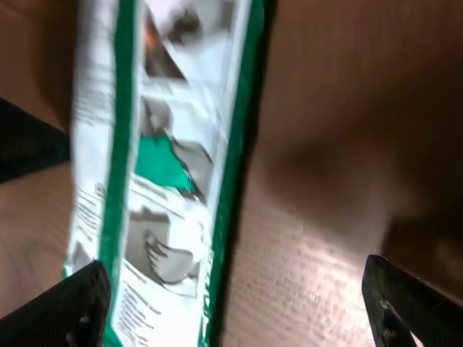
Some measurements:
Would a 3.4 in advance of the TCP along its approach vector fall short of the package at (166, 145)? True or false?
false
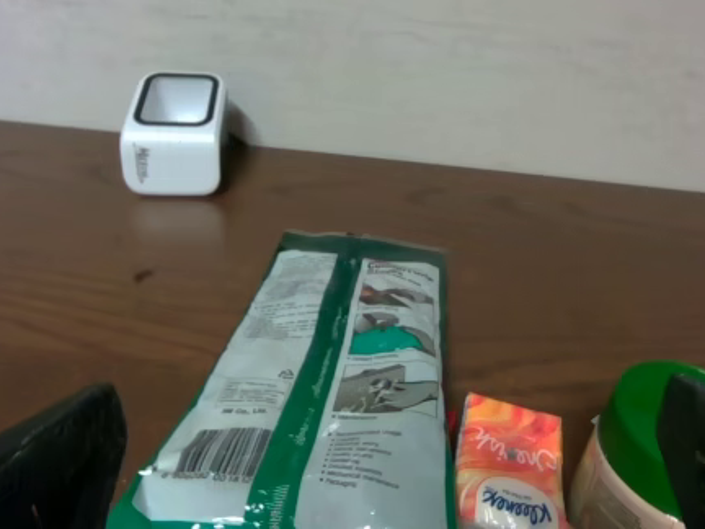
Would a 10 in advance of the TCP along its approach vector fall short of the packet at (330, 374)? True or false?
false
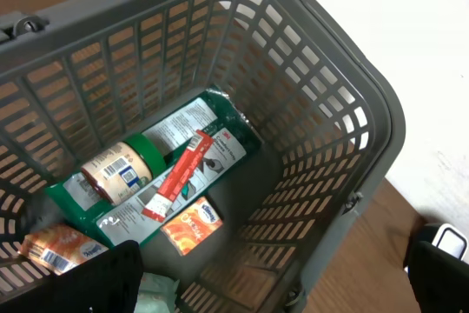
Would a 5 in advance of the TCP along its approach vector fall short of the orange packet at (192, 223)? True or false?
true
